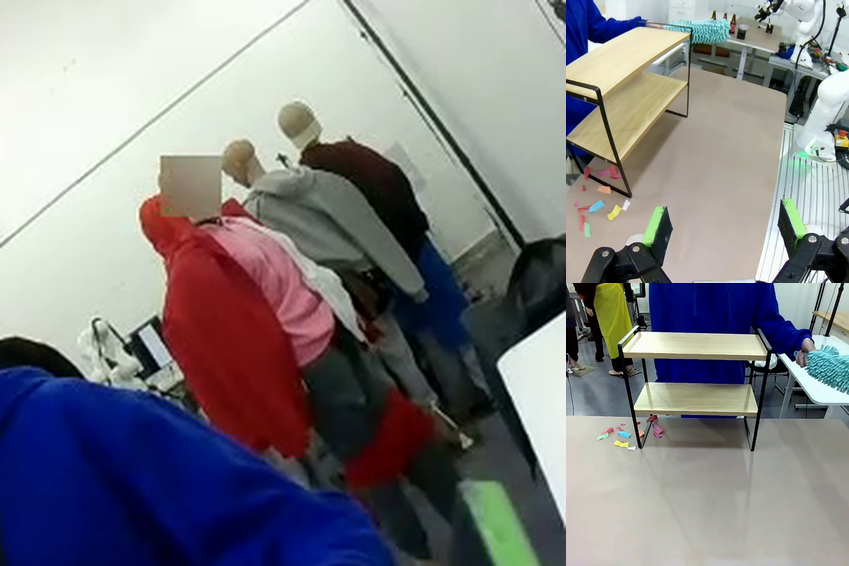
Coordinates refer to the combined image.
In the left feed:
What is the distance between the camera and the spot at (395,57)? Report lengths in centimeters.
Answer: It's roughly 333.1 cm from the lens.
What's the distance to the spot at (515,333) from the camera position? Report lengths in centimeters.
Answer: 235.1 cm, roughly.
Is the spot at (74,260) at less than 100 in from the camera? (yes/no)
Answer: No.
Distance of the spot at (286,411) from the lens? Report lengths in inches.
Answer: Depth: 94.2 in.
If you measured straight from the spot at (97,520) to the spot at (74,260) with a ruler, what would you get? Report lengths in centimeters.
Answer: It comes to 504.2 cm.
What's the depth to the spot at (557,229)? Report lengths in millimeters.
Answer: Around 3382 mm.
